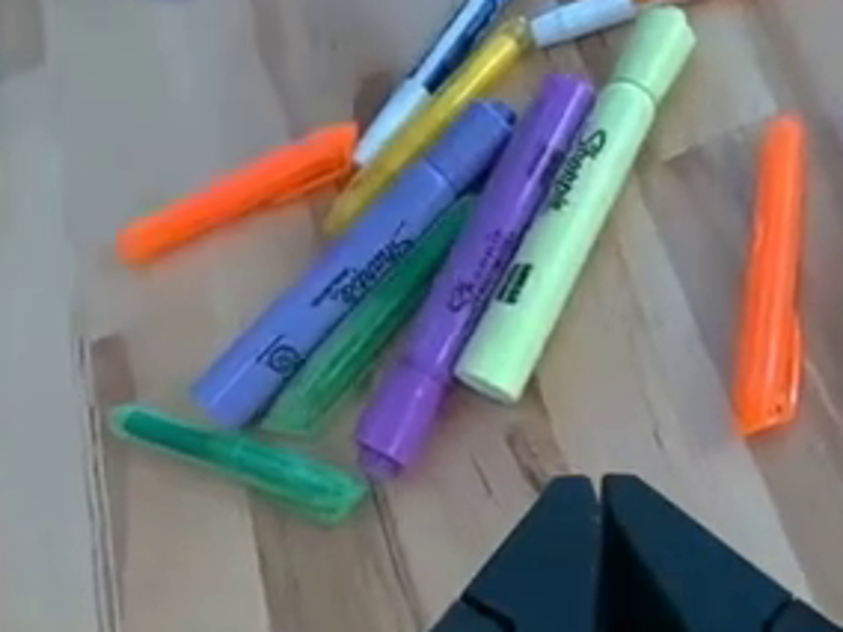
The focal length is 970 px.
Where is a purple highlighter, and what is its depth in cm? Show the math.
Location: (399, 416)
Opposite edges: (372, 472), (571, 74)
Size in the image = √((571 - 372)² + (472 - 74)²) = 445 px
Real size ≈ 12.3 cm
Depth = focal length × real size / size in the image = 970 × 12.3 / 445 = 26.8 cm
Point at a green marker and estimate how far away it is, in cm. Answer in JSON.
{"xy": [289, 476], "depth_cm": 25.7}
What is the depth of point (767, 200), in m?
0.249
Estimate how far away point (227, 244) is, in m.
0.302
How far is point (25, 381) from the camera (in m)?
0.305
